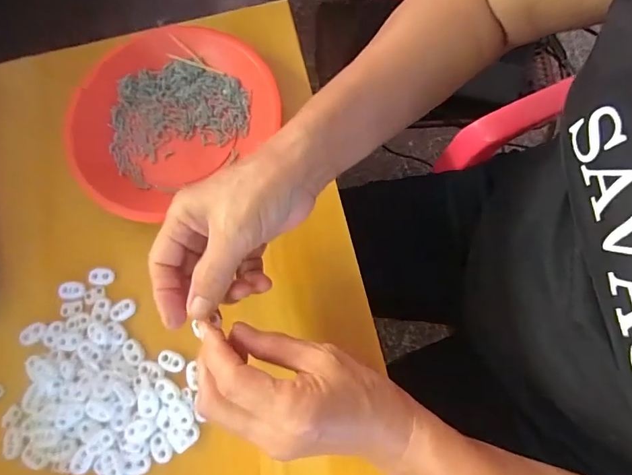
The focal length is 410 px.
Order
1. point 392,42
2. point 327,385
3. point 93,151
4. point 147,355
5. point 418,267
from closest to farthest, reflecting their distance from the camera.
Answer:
point 327,385
point 392,42
point 147,355
point 93,151
point 418,267

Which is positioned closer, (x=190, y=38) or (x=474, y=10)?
(x=474, y=10)

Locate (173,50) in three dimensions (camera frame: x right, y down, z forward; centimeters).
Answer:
(-14.1, -18.4, 40.2)

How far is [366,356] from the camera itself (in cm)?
34.1

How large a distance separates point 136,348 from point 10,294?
5.21 inches

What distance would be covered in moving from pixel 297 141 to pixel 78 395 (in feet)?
0.862

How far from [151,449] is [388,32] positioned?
1.196 ft

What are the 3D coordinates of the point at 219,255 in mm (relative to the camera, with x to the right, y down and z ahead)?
(-58, 11, 246)

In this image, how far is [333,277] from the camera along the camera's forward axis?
0.371m

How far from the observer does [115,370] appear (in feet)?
1.085

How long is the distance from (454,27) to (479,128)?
0.172 metres

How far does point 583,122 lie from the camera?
0.215m

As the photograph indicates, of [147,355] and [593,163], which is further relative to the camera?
[147,355]

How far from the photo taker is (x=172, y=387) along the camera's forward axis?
0.327 m

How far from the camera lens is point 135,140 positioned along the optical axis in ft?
1.284

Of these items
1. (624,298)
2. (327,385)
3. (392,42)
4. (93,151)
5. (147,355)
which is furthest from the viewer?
(93,151)

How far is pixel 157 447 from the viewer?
316 mm

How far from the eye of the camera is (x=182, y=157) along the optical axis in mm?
388

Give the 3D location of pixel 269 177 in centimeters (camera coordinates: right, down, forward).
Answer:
(-2.9, -3.7, 25.1)

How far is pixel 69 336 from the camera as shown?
0.338m

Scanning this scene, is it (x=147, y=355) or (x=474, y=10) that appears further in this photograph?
(x=147, y=355)

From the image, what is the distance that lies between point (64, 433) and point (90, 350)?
64 mm

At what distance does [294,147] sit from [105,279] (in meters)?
0.219
